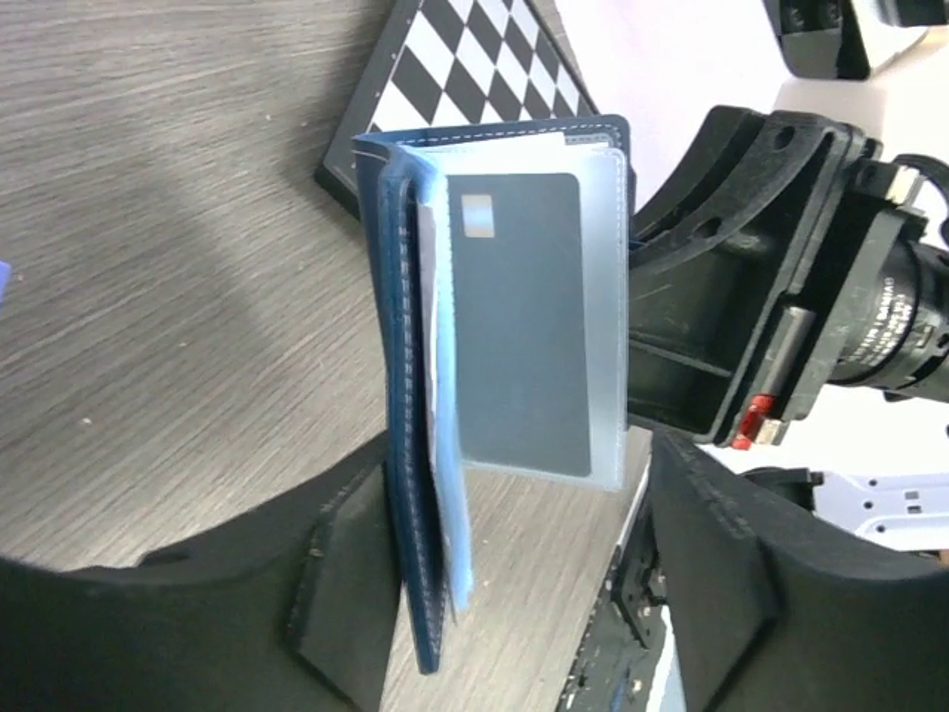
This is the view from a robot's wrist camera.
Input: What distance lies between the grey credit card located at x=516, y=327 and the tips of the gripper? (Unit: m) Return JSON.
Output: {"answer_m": 0.028}
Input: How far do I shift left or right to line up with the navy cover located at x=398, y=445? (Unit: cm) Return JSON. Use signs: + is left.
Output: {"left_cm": 2.1}
